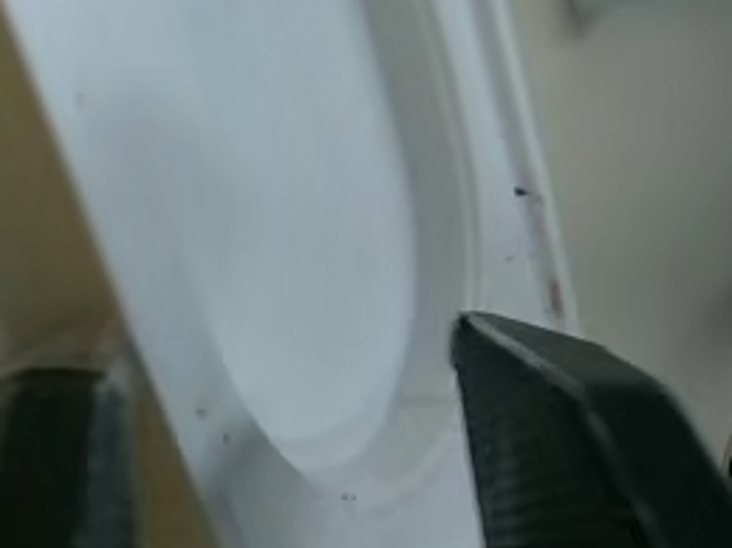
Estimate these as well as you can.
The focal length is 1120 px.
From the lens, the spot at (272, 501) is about 11 centimetres away.
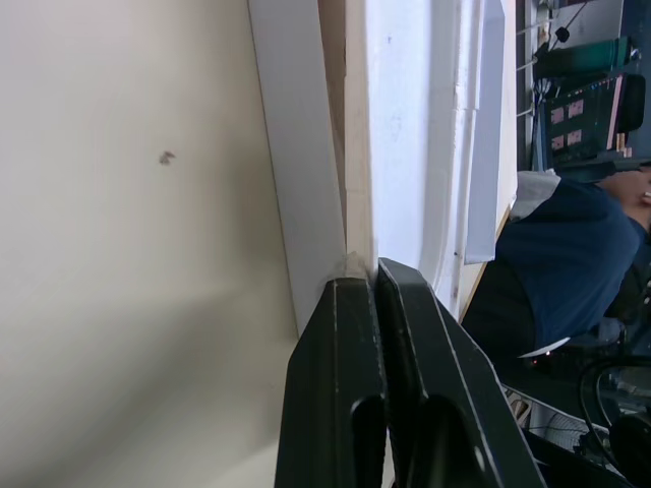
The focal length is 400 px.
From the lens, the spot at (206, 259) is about 10 centimetres away.
